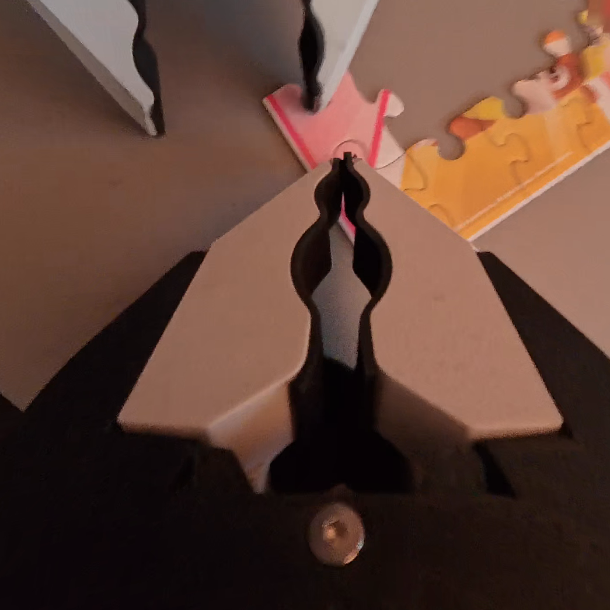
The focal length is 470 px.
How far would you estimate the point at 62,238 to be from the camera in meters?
0.144

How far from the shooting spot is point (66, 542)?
0.060 metres

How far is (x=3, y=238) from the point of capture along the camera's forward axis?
142 millimetres

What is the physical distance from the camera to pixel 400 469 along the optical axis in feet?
0.512

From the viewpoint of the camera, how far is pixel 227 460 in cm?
6.5

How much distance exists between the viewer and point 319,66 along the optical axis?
0.396 ft

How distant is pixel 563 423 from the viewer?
6.7 cm

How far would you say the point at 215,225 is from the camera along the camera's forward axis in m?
0.149
